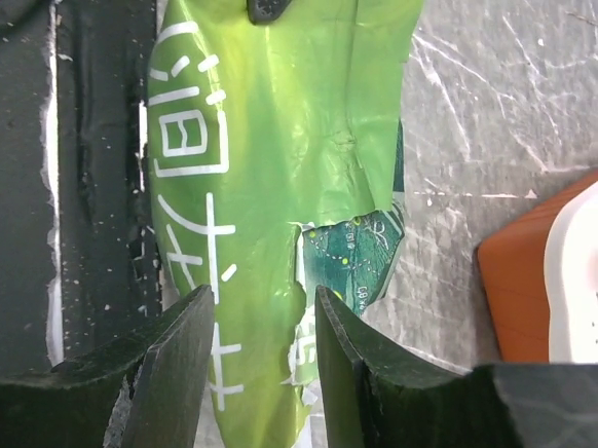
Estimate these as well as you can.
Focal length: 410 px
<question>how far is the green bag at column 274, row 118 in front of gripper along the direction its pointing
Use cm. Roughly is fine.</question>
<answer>about 7 cm</answer>
